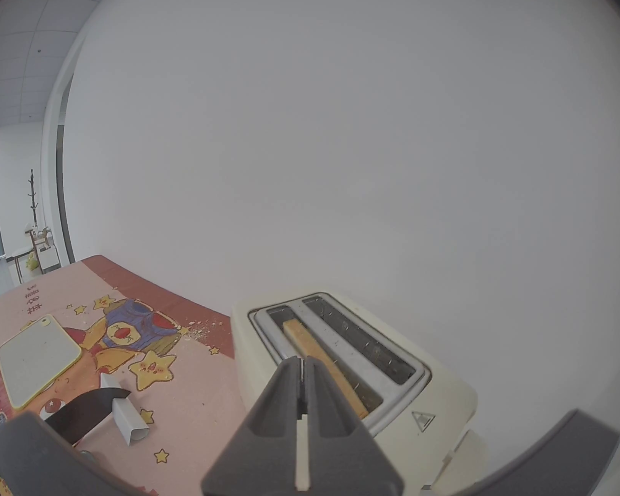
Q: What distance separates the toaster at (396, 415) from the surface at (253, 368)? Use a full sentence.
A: From the toaster at (396, 415) to the surface at (253, 368) it is 0.103m.
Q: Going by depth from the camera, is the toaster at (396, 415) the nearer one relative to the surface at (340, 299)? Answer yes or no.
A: yes
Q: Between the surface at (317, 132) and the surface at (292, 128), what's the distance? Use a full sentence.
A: The direct distance between the surface at (317, 132) and the surface at (292, 128) works out to 0.038m.
